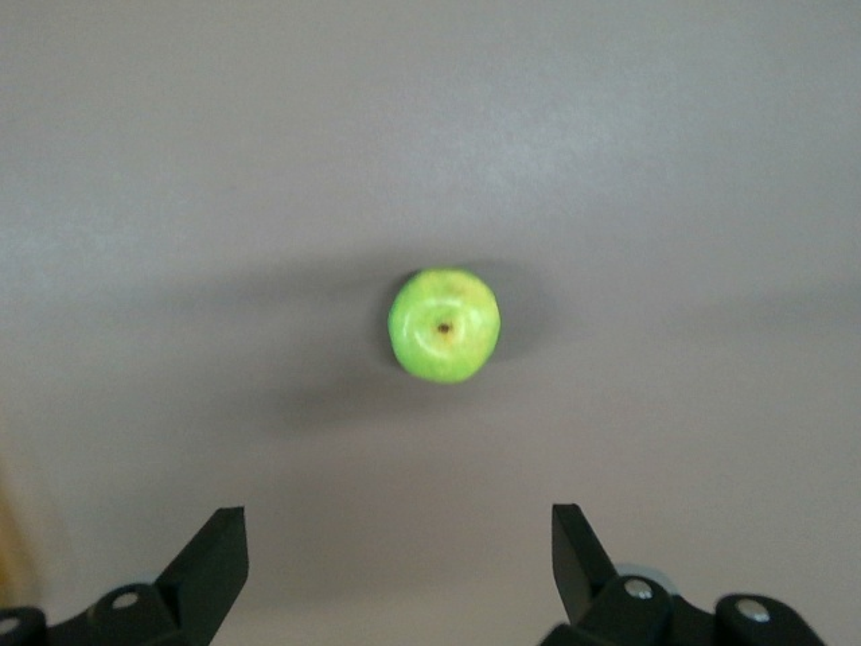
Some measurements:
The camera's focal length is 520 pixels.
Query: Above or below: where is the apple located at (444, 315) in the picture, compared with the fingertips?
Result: Above
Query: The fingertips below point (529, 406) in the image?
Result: Yes
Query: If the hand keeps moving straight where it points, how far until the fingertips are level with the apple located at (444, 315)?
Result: Approximately 18.0 centimeters
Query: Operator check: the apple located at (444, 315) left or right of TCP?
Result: Right
